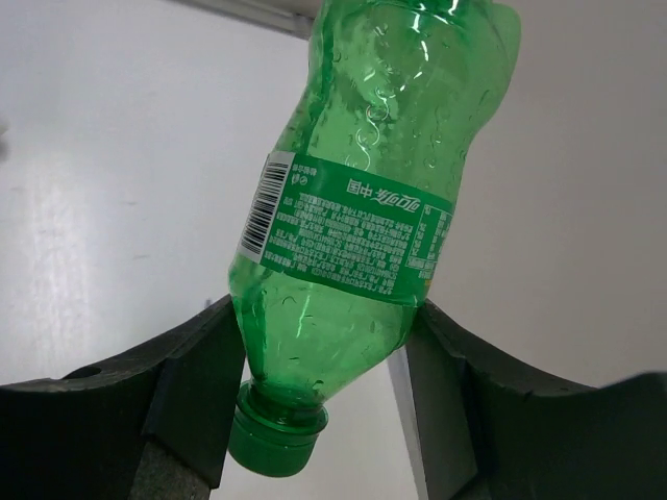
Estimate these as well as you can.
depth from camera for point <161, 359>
8cm
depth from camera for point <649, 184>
41cm
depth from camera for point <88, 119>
46cm
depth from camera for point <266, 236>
10cm
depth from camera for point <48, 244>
41cm
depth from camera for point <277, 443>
11cm
